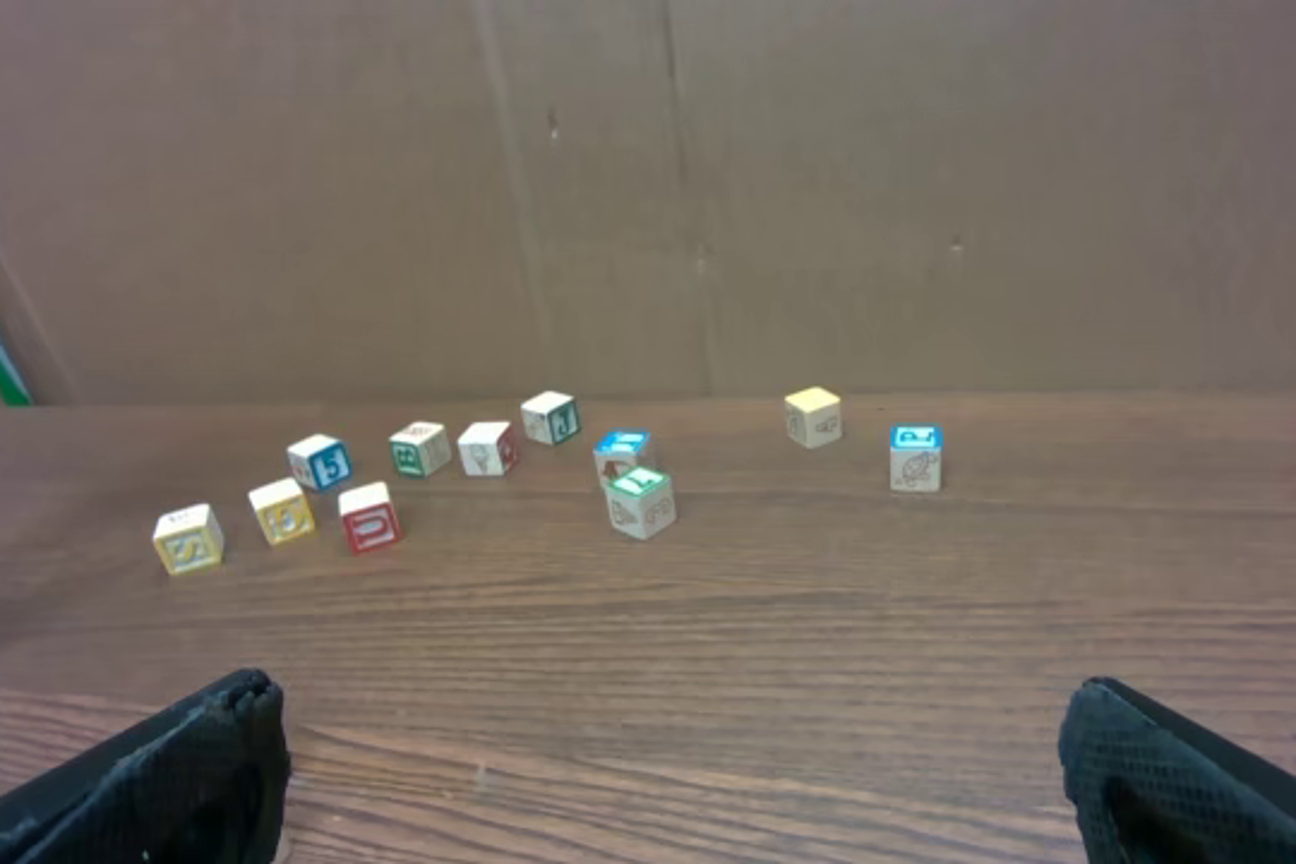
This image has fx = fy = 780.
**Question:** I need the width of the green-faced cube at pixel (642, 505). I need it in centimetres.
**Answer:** Best guess: 3.9 centimetres.

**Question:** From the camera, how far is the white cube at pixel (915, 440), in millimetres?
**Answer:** About 469 millimetres from the camera.

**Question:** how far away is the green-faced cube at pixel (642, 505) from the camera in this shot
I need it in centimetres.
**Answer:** Estimated at 46.0 centimetres.

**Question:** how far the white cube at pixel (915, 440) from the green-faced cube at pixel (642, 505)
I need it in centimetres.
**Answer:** About 16.9 centimetres, straight-line.

